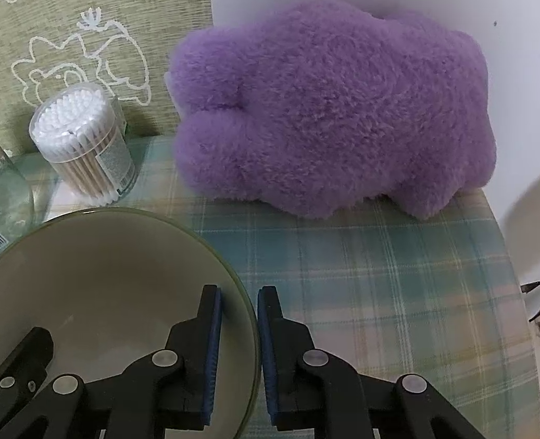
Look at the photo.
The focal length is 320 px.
Operator: Find the swabs and give the pixel.
Robot: (x=84, y=145)
Operator: Report the depth value at the bowl near (x=95, y=276). Reply in plain English.
Robot: Along the camera's viewing axis, the bowl near (x=95, y=276) is 151 millimetres out.
Operator: Give the pixel coordinates of a plush toy.
Robot: (x=334, y=108)
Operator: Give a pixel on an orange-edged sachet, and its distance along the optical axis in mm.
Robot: This photo doesn't show any orange-edged sachet.
Operator: Compute the depth of the tablecloth near (x=371, y=301) in camera coordinates. Reply in plain English.
Robot: From the look of it, the tablecloth near (x=371, y=301) is 177 millimetres from the camera.
